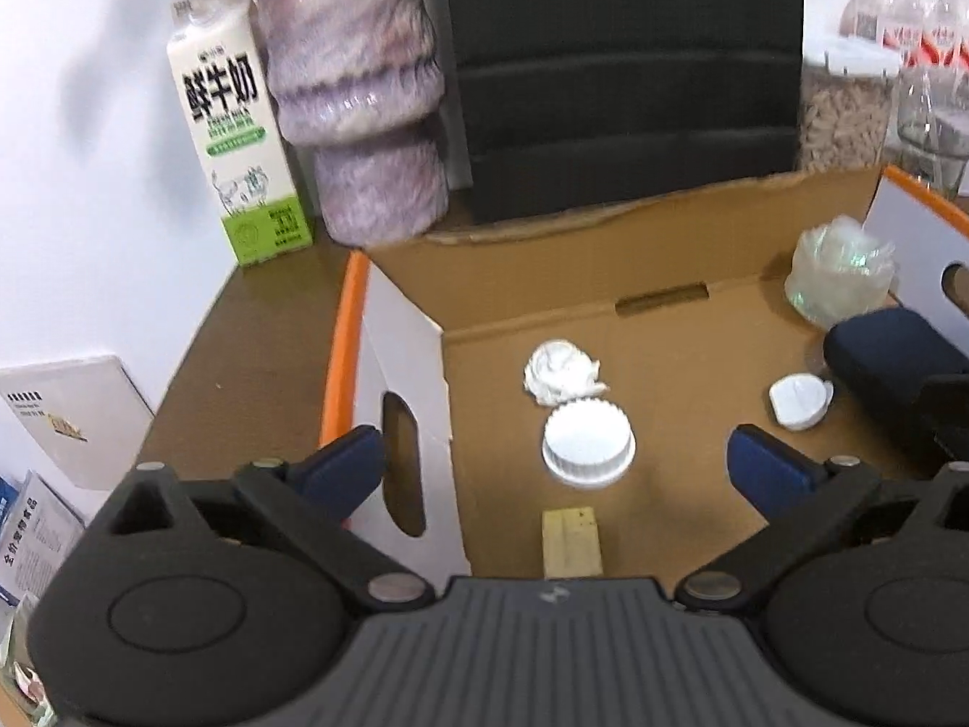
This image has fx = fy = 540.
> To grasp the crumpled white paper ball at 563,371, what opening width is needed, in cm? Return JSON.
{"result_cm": 3.8}
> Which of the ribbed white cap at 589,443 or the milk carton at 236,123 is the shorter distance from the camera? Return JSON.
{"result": "ribbed white cap"}
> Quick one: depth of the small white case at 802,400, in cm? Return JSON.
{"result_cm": 23.5}
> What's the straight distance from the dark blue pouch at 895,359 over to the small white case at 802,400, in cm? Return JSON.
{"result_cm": 5.2}
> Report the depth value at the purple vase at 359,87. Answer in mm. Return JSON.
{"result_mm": 330}
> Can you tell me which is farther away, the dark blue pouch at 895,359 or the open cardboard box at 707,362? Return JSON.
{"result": "open cardboard box"}
